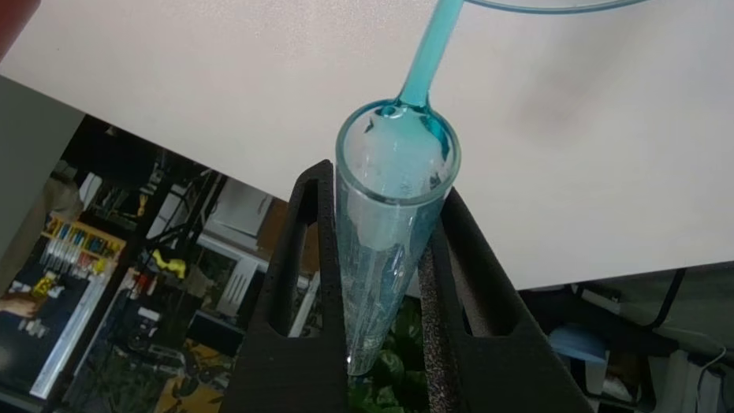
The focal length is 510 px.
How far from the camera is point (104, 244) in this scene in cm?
207.1

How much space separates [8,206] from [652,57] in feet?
2.788

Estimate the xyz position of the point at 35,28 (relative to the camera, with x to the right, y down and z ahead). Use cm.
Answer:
(-22.5, -12.1, 32.6)

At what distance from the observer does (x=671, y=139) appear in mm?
206

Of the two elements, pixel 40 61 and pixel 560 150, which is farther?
pixel 40 61

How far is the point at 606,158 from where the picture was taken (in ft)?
0.767

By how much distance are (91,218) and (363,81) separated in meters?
2.050

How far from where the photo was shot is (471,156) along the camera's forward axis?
0.276 metres

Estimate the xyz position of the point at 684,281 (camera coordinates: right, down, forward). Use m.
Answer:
(1.210, 0.287, 2.024)

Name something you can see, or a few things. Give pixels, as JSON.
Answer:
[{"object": "thin blue stream", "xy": [438, 28]}]

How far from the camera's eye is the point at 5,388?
12.036 ft

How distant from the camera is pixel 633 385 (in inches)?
87.04

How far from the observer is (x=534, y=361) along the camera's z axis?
7.8 centimetres

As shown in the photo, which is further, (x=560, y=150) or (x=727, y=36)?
(x=560, y=150)

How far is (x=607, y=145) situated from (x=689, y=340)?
299.1cm

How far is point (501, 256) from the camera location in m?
0.411

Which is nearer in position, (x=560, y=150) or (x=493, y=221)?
(x=560, y=150)

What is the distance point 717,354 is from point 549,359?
10.989 ft
